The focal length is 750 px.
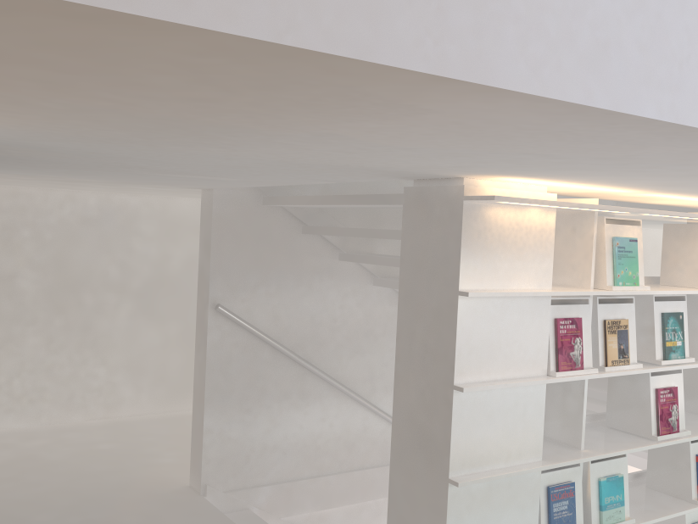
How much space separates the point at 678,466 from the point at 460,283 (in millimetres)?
1713

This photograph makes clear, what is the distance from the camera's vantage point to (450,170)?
7.82ft

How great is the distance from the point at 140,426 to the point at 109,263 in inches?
52.0

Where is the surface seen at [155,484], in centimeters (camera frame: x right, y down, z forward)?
(-119, 137, 466)

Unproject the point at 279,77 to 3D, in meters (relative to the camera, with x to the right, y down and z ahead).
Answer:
(-0.09, -0.25, 1.03)

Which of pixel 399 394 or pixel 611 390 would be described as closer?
pixel 399 394

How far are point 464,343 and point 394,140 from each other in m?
1.16

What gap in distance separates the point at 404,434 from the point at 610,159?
142 centimetres

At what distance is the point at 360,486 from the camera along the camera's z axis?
5.10 m

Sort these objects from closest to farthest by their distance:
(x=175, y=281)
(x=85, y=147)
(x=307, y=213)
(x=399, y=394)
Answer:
1. (x=85, y=147)
2. (x=399, y=394)
3. (x=307, y=213)
4. (x=175, y=281)

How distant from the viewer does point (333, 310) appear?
494 cm

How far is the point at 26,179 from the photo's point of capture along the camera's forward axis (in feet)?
14.4

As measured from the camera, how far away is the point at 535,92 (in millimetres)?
1057

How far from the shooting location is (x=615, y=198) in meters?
3.46

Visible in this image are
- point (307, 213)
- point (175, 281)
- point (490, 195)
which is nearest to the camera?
point (490, 195)

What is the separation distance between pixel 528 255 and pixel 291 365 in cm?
236

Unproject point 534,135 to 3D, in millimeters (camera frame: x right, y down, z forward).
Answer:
(364, -249, 1467)

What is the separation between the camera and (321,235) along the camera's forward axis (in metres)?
4.85

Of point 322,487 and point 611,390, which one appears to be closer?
point 611,390

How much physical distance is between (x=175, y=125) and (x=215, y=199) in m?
2.87

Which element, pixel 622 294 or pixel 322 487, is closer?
pixel 622 294

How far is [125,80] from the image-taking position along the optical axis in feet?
3.62

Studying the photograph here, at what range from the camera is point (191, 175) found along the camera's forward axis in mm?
3303
